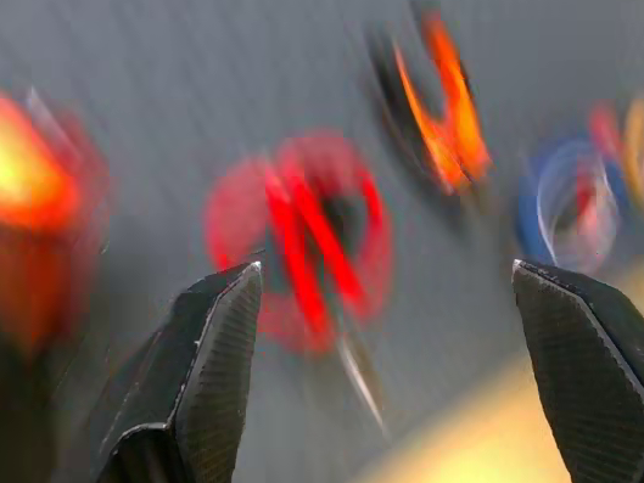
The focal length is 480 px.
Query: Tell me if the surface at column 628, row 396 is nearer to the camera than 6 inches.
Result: Yes
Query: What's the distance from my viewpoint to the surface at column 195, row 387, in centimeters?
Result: Roughly 6.7 centimeters
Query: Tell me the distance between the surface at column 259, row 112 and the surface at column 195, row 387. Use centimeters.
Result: Roughly 22.8 centimeters
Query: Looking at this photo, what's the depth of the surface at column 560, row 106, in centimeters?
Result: Roughly 44.6 centimeters
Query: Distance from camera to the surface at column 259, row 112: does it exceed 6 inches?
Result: Yes
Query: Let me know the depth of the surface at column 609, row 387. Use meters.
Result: Roughly 0.067 meters
